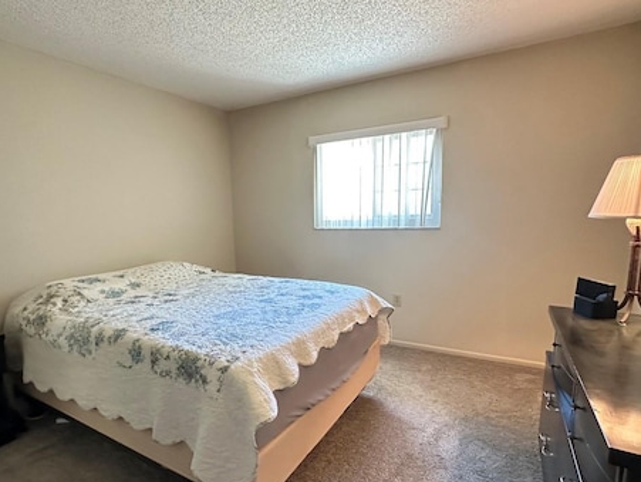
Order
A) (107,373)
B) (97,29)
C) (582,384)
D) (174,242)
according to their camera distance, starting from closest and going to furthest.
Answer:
(582,384)
(107,373)
(97,29)
(174,242)

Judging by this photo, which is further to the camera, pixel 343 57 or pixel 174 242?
pixel 174 242

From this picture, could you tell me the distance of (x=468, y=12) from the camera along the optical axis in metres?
2.34

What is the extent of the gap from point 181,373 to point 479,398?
204 centimetres

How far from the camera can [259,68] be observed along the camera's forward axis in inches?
117

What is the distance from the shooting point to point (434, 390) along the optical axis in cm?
263

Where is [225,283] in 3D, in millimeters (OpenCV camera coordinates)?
(-771, 345, 2781)

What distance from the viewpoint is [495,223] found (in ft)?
10.1

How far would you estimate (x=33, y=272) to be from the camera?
2335mm

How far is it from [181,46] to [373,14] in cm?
129

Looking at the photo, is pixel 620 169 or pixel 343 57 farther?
pixel 343 57

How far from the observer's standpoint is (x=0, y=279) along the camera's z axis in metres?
2.16

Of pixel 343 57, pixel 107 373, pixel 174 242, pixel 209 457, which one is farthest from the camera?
pixel 174 242

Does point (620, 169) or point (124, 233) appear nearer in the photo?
point (620, 169)

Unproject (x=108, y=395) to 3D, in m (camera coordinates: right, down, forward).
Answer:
(-1.05, 0.77, 1.63)

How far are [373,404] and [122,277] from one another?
205 centimetres

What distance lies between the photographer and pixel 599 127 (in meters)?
2.80

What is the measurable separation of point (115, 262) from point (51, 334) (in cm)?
112

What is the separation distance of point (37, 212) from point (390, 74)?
3.01 m

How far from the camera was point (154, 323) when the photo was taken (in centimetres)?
178

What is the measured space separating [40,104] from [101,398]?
6.91 feet

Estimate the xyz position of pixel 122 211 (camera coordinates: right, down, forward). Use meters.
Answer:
(-1.72, -0.25, 2.96)

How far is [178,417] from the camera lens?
1411 millimetres
